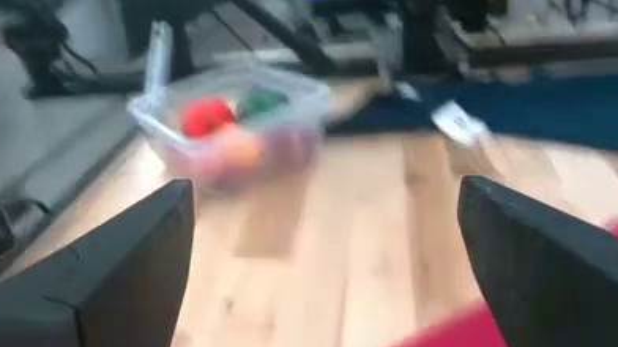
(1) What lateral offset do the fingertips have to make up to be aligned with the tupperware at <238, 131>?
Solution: Compared with the fingertips, the tupperware at <238, 131> sits off to the side by 4.6cm left.
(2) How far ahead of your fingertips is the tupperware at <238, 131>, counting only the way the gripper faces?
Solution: To be level with the tupperware at <238, 131>, the gripper must still advance 30.8cm.
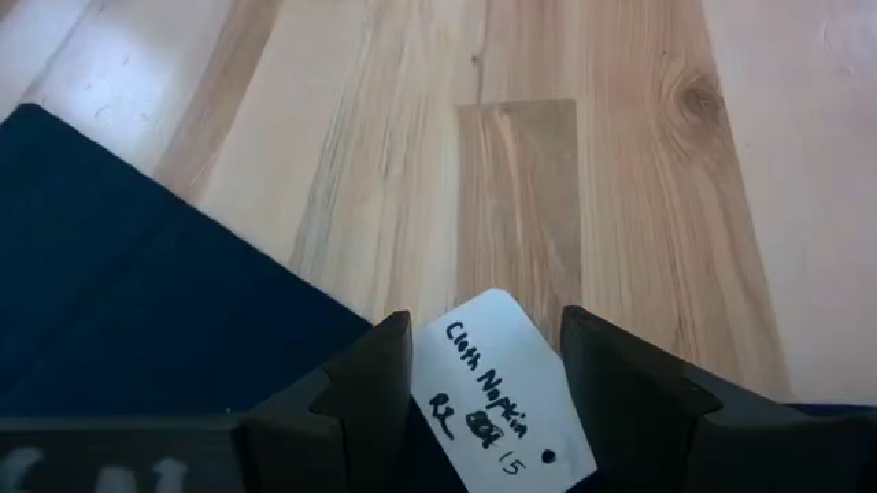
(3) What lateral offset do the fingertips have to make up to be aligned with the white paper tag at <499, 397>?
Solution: Compared with the fingertips, the white paper tag at <499, 397> sits off to the side by 0.3cm right.
